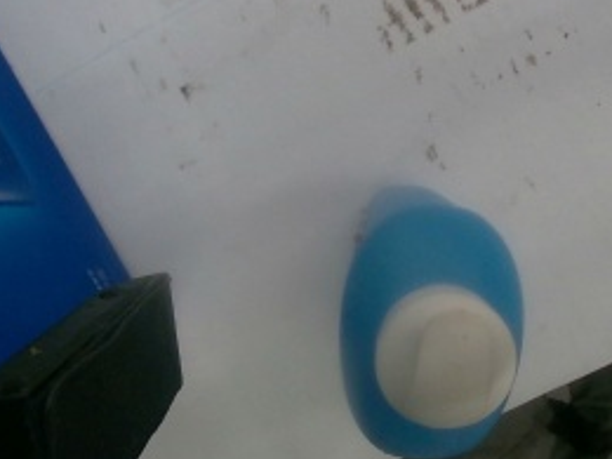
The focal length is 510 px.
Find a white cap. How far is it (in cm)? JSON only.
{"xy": [446, 349], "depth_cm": 11.1}
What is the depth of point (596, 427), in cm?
45.8
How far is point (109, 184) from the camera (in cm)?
30.0
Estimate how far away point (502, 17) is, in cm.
28.2
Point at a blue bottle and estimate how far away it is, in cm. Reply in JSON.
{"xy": [431, 311], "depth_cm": 11.3}
